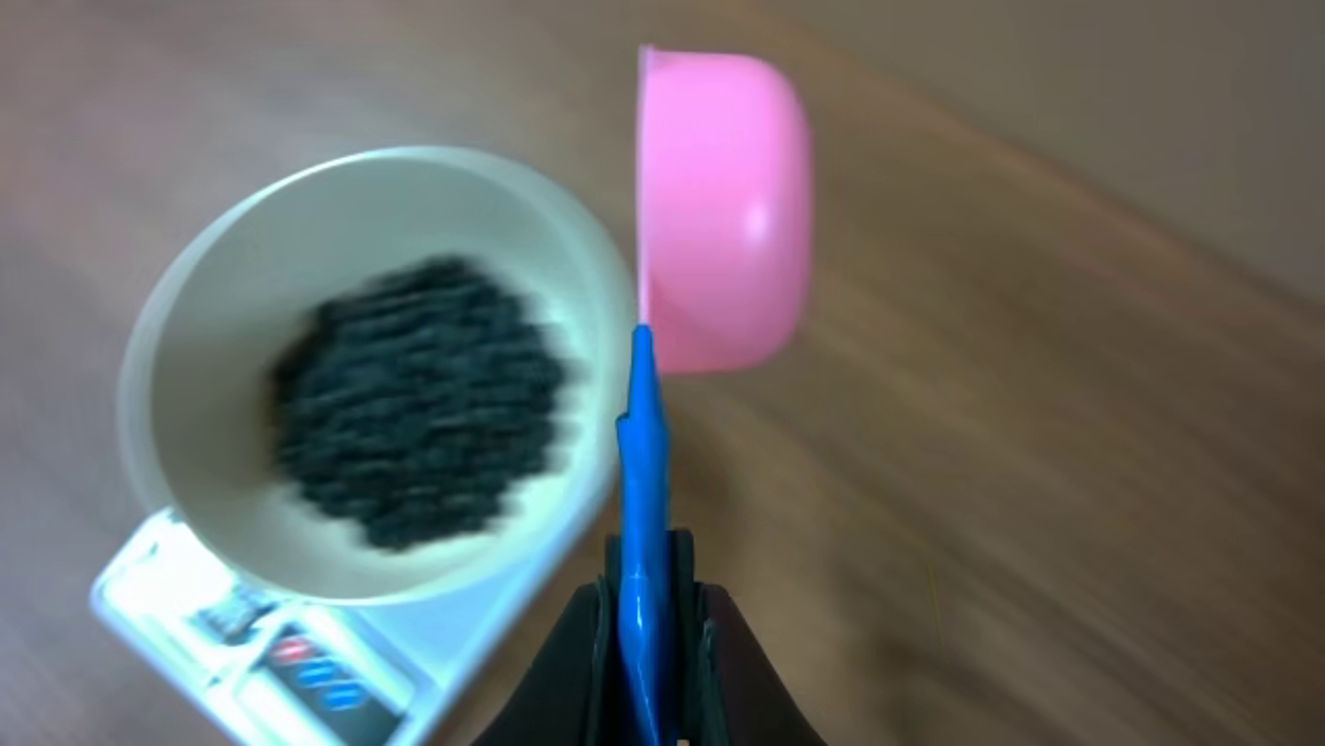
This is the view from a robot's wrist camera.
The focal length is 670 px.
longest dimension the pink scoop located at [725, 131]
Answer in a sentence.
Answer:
It measures roughly 6.9 cm.
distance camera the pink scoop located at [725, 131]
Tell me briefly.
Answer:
Roughly 13.6 cm from the viewpoint.
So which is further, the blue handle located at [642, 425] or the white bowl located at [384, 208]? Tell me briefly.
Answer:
the white bowl
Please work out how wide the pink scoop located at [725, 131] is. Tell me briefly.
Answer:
Something like 3.6 cm.
